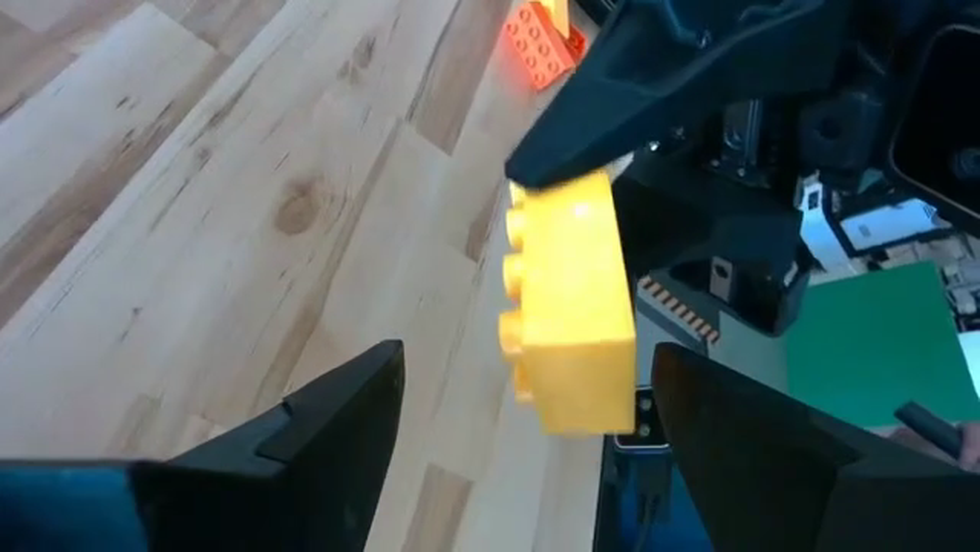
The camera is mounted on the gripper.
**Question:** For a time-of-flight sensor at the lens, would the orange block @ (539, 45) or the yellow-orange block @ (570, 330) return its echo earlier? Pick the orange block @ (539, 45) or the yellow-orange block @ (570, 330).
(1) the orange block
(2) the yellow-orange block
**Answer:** 2

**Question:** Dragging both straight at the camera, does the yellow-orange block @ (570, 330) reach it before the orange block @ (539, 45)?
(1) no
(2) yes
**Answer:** 2

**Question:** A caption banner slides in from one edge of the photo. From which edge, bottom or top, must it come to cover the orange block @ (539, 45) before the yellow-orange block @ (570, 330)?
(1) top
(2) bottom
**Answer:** 1

